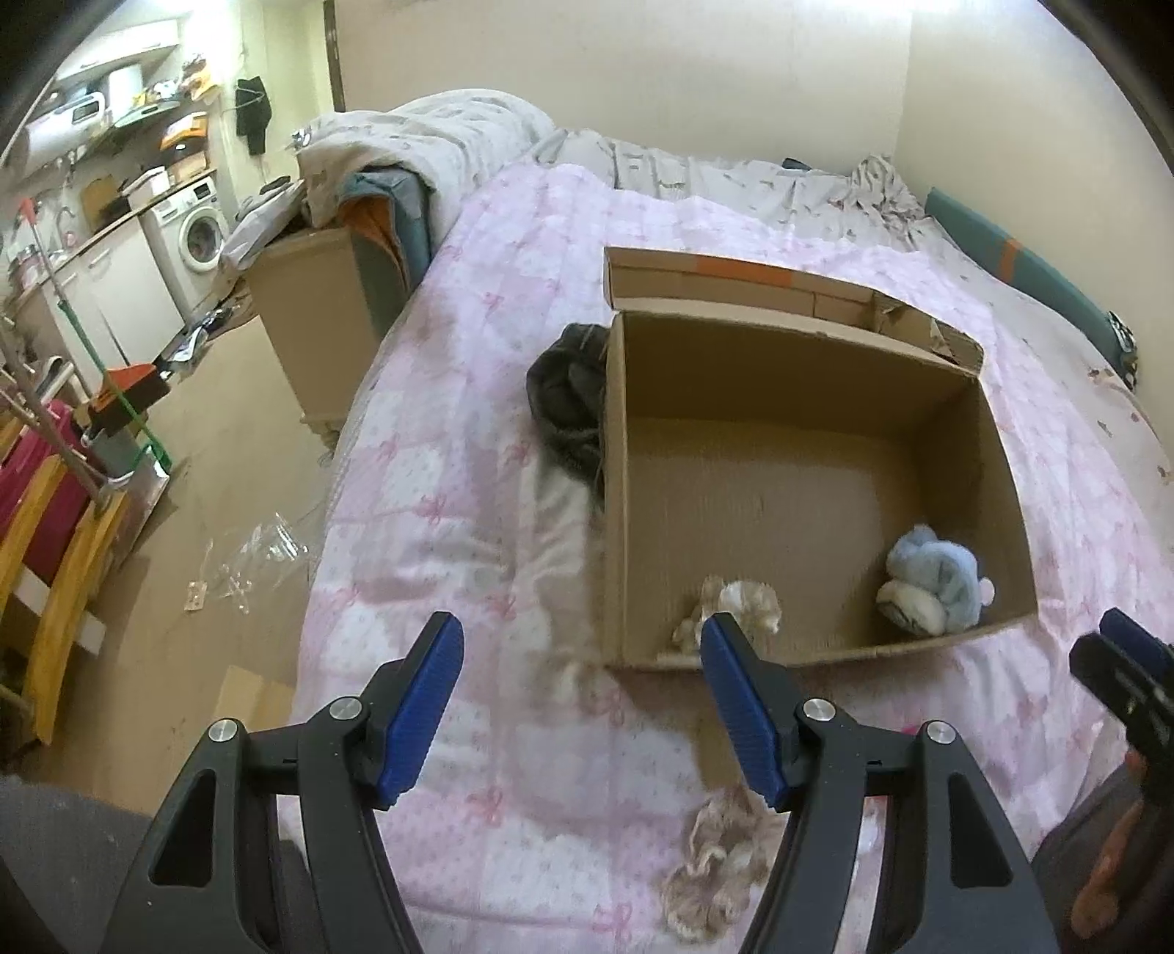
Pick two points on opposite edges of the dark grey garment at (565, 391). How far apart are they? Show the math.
Real size ≈ 10.9 cm
Edge pixels: (563, 464), (568, 326)
Apparent size = sqrt((568 - 563)^2 + (464 - 326)^2) = 138 px
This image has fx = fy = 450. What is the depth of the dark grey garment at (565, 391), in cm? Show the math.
Depth = focal length * real size / apparent size = 450 * 10.9 / 138 = 35.5 cm
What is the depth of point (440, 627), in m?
0.106
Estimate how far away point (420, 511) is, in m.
0.305
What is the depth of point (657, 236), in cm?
67.1
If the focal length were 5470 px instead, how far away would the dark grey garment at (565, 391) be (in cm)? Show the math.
Depth = focal length * real size / apparent size = 5470 * 10.9 / 138 = 432.1 cm
